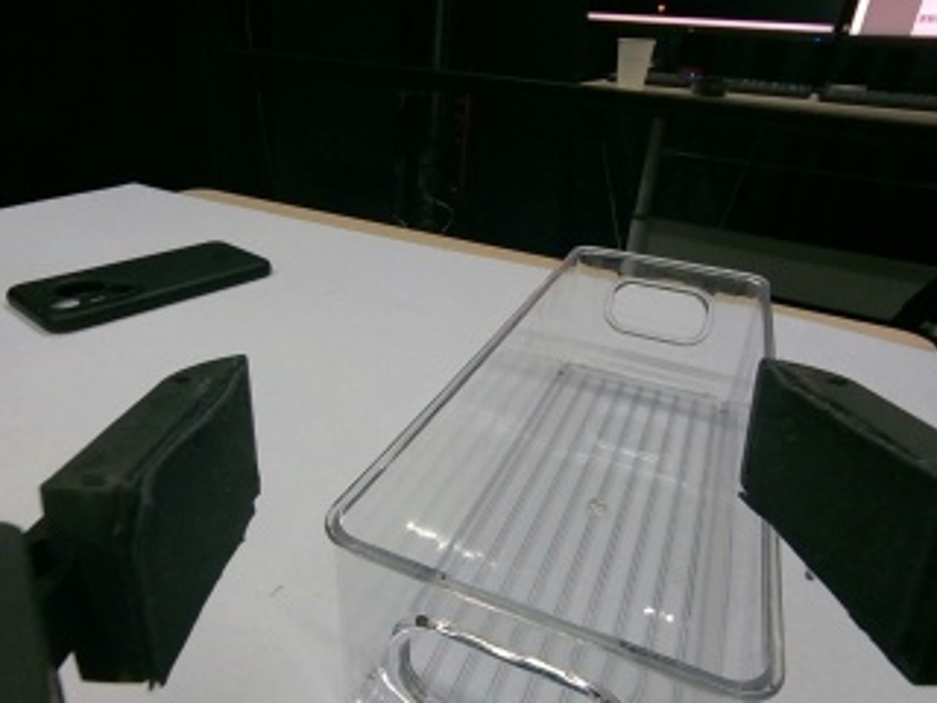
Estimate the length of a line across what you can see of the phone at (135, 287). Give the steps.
True span ≈ 16.3 cm
Opposite edges: (21, 313), (264, 259)
Apparent span = √((264 − 21)² + (313 − 259)²) = 249 px
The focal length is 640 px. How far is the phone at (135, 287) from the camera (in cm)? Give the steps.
Distance = focal length × true span / apparent span = 640 × 16.3 / 249 = 41.9 cm
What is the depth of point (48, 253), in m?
0.502
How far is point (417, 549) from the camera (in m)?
0.210
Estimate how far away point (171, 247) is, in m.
0.535
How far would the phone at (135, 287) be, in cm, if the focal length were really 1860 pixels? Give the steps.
Distance = focal length × true span / apparent span = 1860 × 16.3 / 249 = 121.8 cm
